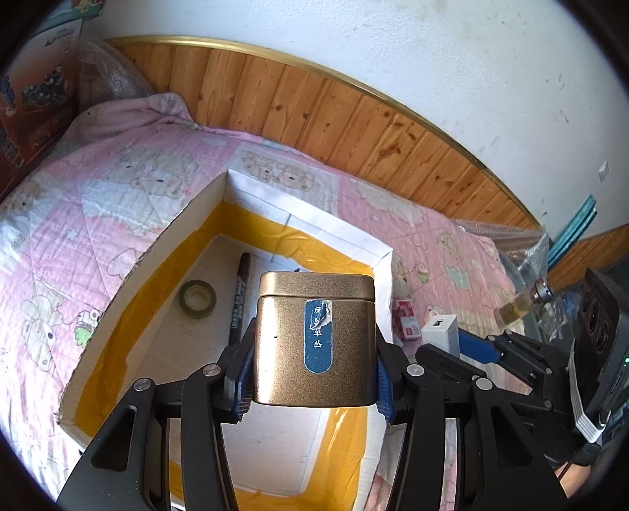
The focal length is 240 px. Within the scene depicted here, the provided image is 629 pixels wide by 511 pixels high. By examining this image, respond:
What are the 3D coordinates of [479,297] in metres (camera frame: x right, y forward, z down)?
(0.453, 0.534, 0.099)

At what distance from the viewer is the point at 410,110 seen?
1.521 feet

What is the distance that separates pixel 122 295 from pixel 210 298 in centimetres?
14.1

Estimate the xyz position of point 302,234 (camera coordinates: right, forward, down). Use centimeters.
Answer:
(-1.2, 30.0, -3.2)

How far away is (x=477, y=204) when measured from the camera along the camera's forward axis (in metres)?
0.657

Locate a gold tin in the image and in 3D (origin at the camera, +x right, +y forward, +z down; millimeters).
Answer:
(315, 342), at (1, 87, 31)

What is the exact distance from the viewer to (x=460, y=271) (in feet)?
1.842

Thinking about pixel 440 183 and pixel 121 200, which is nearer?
pixel 121 200

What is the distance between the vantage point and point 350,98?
454mm

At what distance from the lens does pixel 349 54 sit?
0.376m

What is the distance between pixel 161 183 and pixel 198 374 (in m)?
0.405

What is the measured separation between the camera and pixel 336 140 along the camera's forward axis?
1.791 ft

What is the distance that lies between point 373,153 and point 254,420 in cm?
61.2

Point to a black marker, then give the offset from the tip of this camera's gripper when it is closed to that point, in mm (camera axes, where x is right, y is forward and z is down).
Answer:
(241, 299), offset (-87, 157, 13)

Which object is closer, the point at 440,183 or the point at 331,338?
the point at 331,338

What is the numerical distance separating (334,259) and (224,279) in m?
0.147

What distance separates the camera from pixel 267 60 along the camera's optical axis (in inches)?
15.14

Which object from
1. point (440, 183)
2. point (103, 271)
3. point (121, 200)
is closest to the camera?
point (103, 271)

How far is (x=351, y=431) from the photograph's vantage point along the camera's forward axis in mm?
184
